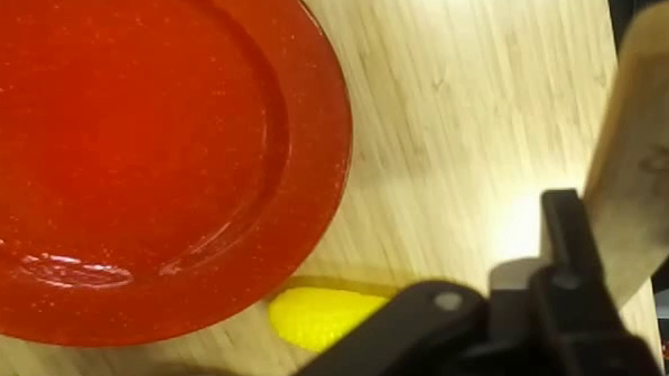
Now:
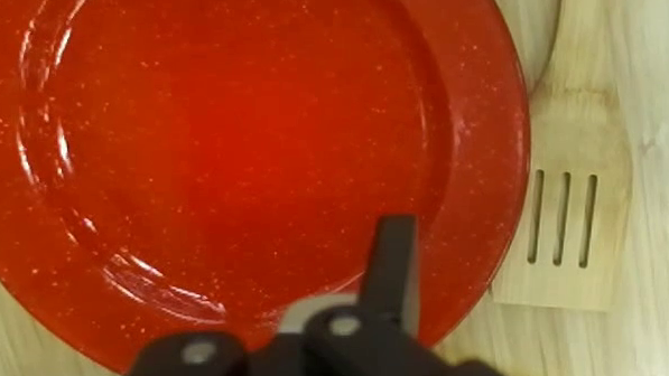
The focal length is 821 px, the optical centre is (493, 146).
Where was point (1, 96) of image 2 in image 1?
out of view
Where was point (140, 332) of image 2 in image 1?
[50, 306]
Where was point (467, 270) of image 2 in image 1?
[318, 202]
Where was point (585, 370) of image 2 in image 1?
[416, 250]
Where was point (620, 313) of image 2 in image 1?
[439, 207]
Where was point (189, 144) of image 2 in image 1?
[57, 147]
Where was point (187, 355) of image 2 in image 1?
on the gripper
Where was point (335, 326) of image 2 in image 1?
on the gripper
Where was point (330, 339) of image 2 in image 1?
on the gripper
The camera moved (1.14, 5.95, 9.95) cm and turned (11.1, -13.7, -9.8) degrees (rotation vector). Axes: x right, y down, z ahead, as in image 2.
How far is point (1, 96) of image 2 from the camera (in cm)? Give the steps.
Same point in image 1: out of view, so can't triangulate
Depth ≈ 36.0 cm
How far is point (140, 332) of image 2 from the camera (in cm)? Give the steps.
Same point in image 1: (50, 306)
Lens distortion: small
Without the rotation = (50, 306) rotated by (-11.1, 13.7, 9.8) degrees = (232, 395)
Parallax in x = 232 − 140 = 92 px
Pixels from centre = 232 − 493 = -261 px
Depth = (focal length × move right − pixels from centre × move ahead) / parallax = (821 × 1.14 − (-261) × 9.95) / 92 = (935.94 − (-2596.95)) / 92 = 3532.89 / 92 = 38.4 cm
